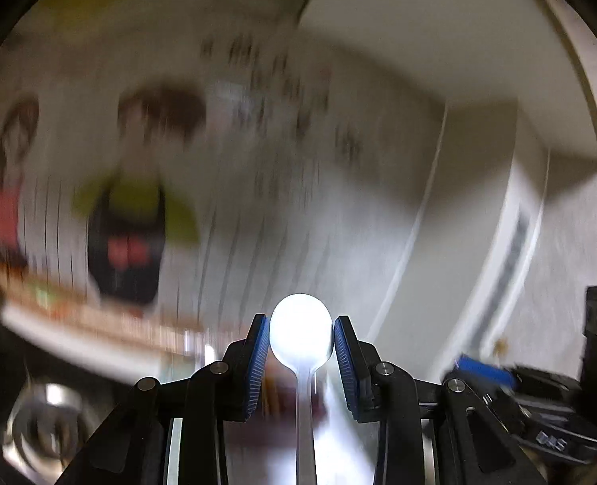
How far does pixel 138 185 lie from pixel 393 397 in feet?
1.39

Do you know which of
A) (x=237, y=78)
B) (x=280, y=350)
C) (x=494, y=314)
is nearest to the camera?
(x=280, y=350)

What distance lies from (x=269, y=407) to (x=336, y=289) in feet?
0.86

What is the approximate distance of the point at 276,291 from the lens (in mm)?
447

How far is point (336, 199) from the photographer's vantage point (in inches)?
16.82

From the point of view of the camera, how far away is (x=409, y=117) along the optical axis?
0.42 meters

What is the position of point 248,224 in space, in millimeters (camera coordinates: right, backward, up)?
(-83, -401, 29)

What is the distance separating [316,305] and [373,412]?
2.86 inches

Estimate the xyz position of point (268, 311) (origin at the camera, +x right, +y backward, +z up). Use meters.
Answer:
(-0.058, -0.453, -0.130)

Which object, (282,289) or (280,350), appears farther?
(282,289)

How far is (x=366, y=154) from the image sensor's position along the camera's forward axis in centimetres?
41.8

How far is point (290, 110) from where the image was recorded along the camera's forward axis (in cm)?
36.5

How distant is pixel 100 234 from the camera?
0.33 m

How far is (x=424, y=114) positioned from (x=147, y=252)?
1.983 feet

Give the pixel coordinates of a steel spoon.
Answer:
[306, 390]

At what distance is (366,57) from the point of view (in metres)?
0.36

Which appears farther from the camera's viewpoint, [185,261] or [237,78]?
[185,261]

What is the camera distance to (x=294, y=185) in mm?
403

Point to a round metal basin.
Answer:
(44, 414)
